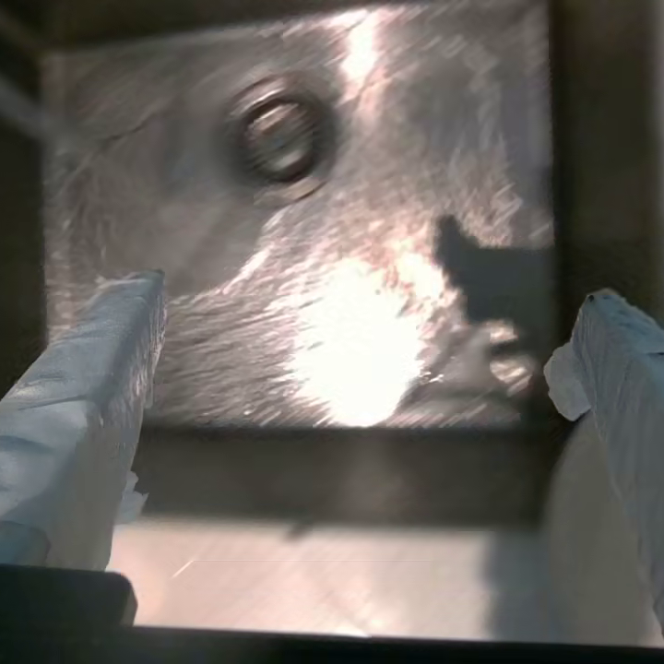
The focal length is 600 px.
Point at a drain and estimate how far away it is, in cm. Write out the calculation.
Pixel: (281, 118)
Edges: (281, 77), (281, 201)
Apparent size = 201 - 77 = 124 px
True size ≈ 11.7 cm
Distance = focal length × true size / apparent size = 600 × 11.7 / 124 = 56.6 cm
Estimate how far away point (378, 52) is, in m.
0.540
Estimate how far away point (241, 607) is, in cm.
34.1
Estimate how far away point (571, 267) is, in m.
0.465
